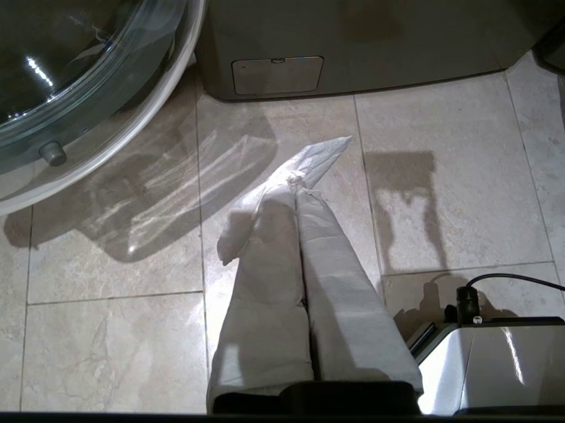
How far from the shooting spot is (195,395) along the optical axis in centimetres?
67.3

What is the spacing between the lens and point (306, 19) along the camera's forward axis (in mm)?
594

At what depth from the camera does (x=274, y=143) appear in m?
0.80

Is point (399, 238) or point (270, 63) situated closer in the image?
point (270, 63)

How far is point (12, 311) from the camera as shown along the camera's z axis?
68.6 centimetres

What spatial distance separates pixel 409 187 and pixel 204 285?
456 mm

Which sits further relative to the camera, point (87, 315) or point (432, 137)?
point (432, 137)

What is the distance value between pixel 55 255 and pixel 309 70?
2.000 feet

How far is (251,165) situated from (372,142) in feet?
0.85

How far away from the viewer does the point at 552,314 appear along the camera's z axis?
74.5 cm

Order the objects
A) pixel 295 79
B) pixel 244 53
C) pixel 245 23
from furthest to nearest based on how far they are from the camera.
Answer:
pixel 295 79, pixel 244 53, pixel 245 23

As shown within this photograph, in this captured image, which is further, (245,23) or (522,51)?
(522,51)

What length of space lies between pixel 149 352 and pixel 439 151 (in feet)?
2.31

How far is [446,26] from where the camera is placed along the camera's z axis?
2.189 ft

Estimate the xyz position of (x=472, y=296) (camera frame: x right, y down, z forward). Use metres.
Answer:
(0.256, 0.116, 0.530)

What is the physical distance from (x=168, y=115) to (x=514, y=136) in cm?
73.6

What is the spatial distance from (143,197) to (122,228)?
7.5 cm

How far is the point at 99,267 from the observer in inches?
28.24

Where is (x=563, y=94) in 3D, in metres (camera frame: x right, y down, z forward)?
(0.608, -0.254, 0.864)

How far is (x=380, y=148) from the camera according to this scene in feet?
2.66

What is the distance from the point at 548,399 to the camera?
1.522ft

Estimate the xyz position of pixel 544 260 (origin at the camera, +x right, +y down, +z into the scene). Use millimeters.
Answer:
(509, 96, 770)

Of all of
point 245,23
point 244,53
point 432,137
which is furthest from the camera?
point 432,137
